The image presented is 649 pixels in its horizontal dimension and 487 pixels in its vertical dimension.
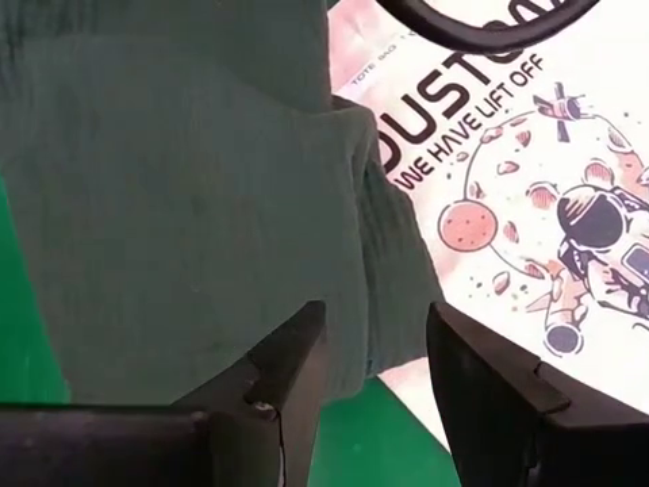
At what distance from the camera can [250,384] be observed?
6.5cm

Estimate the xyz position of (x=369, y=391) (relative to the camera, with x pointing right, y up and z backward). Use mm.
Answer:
(24, -78, -229)

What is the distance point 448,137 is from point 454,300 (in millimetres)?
99

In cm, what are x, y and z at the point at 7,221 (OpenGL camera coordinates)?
(-19.1, 1.3, -26.2)

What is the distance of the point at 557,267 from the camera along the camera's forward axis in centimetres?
24.2

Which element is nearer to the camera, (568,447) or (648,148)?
(568,447)

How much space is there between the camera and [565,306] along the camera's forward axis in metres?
0.236

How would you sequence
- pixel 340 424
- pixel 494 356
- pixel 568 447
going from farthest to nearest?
1. pixel 340 424
2. pixel 494 356
3. pixel 568 447

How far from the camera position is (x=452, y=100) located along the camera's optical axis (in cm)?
27.0

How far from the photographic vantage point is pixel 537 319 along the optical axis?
23.5 centimetres

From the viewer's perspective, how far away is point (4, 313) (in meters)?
0.247

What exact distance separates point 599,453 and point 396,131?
23.9cm

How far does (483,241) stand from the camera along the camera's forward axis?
24.7 centimetres

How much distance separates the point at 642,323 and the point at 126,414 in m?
0.272

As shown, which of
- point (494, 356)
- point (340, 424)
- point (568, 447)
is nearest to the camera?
point (568, 447)

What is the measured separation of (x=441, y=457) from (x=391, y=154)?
0.168 metres

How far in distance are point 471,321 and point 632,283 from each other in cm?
20.0

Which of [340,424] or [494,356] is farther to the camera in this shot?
[340,424]

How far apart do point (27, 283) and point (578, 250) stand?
31.5cm

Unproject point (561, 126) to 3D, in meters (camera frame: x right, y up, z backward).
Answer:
(0.143, 0.071, -0.263)

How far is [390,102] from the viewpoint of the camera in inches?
10.68

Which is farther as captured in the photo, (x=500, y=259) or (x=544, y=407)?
(x=500, y=259)

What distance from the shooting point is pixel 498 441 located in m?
0.068
